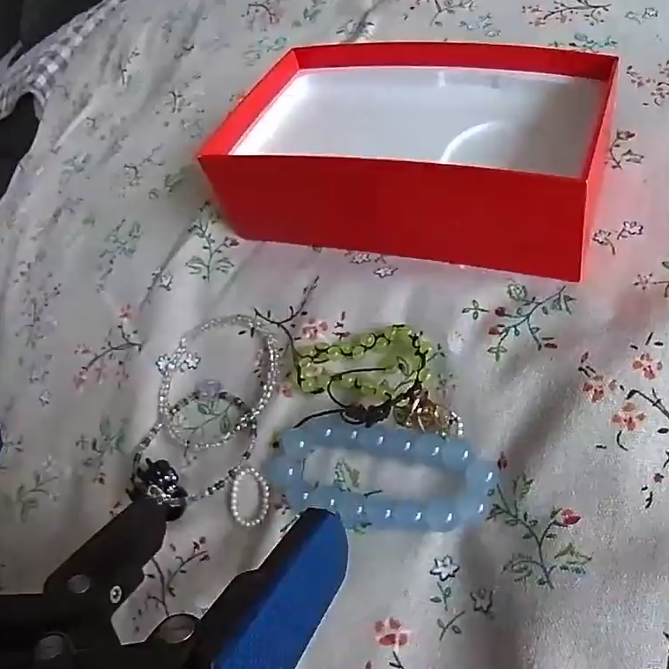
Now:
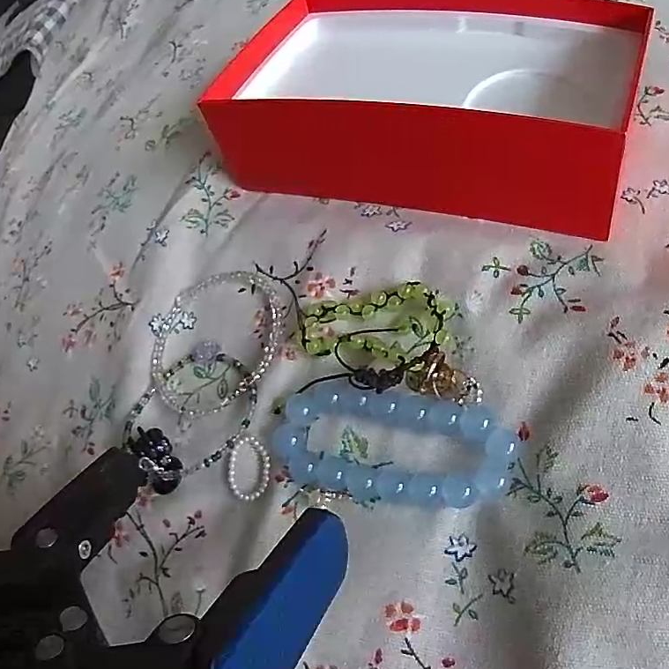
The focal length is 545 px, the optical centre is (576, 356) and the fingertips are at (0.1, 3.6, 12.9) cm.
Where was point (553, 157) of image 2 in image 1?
[526, 206]
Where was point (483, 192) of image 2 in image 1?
[462, 239]
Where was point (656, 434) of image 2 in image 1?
[624, 460]
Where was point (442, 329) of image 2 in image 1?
[425, 368]
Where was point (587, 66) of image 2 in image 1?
[559, 116]
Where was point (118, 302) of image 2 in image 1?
[126, 342]
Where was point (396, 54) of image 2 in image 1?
[382, 111]
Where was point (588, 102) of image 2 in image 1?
[559, 151]
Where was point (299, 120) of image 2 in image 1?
[292, 174]
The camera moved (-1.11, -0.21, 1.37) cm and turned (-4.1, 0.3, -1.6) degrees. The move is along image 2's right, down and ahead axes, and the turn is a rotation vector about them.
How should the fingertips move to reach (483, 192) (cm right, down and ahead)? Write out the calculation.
Match in image 1: (462, 239)
Lens distortion: small
Corrected for the turn = (462, 239) rotated by (4.1, -0.3, 1.6) degrees = (461, 194)
Disparity in x = 461 − 483 = -22 px
Pixels from centre = 461 − 576 = -115 px
Depth = (focal length × move right − pixels from centre × move ahead) / disparity = (545 × (-1.11) − (-115) × 1.37) / (-22) = (-604.95 − (-157.55)) / (-22) = -447.4 / (-22) = 20.3 cm
Right of the camera ≈ -3.6 cm
Down from the camera ≈ -6.4 cm
Offset = (right, down, depth) − fingertips = (-3.6, -6.4, 20.3) − (0.1, 3.6, 12.9) = (-3.7, -10.0, 7.4) cm
Between the fingers? no
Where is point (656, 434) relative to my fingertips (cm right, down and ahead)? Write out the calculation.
Match in image 1: (624, 460)
Lens distortion: small
Corrected for the turn = (624, 460) rotated by (4.1, -0.3, 1.6) degrees = (618, 421)
Disparity in x = 618 − 656 = -38 px
Pixels from centre = 618 − 576 = 42 px
Depth = (focal length × move right − pixels from centre × move ahead) / disparity = (545 × (-1.11) − 42 × 1.37) / (-38) = (-604.95 − 57.54) / (-38) = -662.49 / (-38) = 17.4 cm
Right of the camera = (x − centre x) × depth / focal length = (656 − 576) × 17.4 / 545 = 2.6 cm
Down from the camera = (y − centre y) × depth / focal length = (434 − 356) × 17.4 / 545 = 2.5 cm
Offset = (right, down, depth) − fingertips = (2.6, 2.5, 17.4) − (0.1, 3.6, 12.9) = (2.5, -1.1, 4.5) cm
Between the fingers? no
